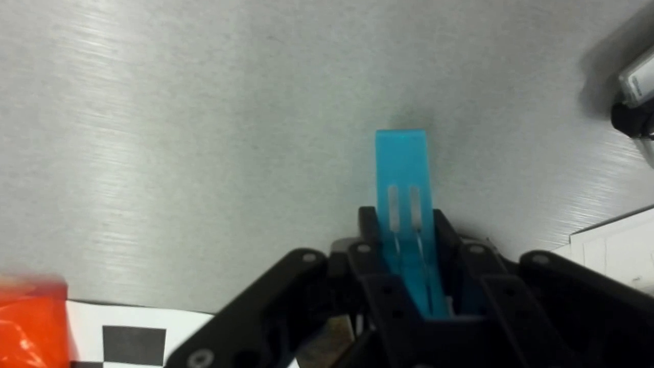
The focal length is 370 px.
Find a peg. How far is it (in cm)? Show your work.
Position in the image: (401, 163)
Endpoints: (380, 228), (433, 221)
Apparent size = sqrt((433 - 380)**2 + (228 - 221)**2) = 53 px
Real size ~ 2.2 cm
Depth = focal length * real size / apparent size = 370 * 2.2 / 53 = 15.4 cm
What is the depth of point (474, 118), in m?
0.20
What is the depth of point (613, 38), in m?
0.19
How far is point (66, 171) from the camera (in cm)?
19.7
